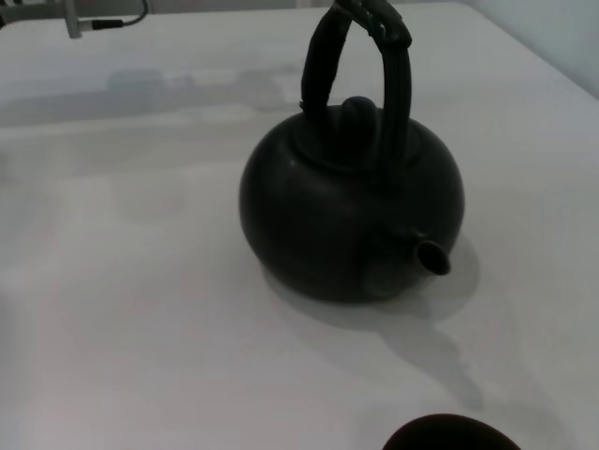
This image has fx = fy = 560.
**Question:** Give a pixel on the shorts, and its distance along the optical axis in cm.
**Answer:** This photo doesn't show any shorts.

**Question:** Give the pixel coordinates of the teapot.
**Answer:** <351, 211>

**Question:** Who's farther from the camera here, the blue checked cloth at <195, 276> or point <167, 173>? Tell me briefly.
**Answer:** I can't answer that: there isn't a blue checked cloth in the photo.

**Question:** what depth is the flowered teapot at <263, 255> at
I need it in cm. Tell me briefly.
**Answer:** I can't find the flowered teapot in this picture.

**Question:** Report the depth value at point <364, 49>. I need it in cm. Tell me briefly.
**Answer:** It's roughly 61.4cm from the lens.

